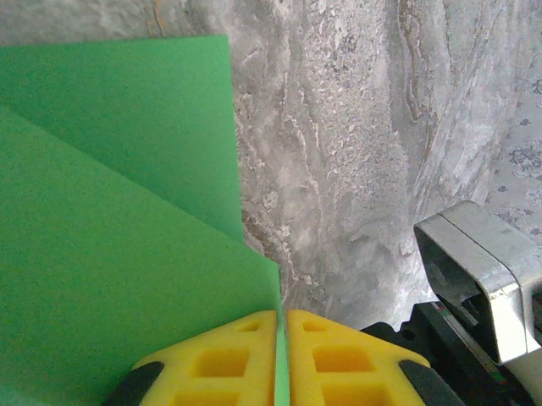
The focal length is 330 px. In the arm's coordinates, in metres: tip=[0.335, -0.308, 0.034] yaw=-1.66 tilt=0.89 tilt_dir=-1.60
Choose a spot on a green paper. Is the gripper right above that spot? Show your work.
Green paper: pixel (146, 106)
Spot straight below the gripper: (236, 302)
Offset right in the image ≈ -0.021 m
Offset up in the image ≈ 0.061 m
Image right, in the arm's axes = (cos(yaw), sin(yaw)) = (cos(-1.66), sin(-1.66)) = (-0.089, -0.996)
Image up, in the arm's axes = (-sin(yaw), cos(yaw)) = (0.996, -0.089)
Move = offset right × image right + offset up × image up = -0.021 × (-0.089, -0.996) + 0.061 × (0.996, -0.089) = (0.063, 0.015) m
Goal = tip + move = (0.335, -0.308) + (0.063, 0.015) = (0.398, -0.293) m
Distance to move = √(0.063² + 0.015²) = 0.065 m
Lined up (within 0.02 m)? 0.065 ≥ 0.02, so no
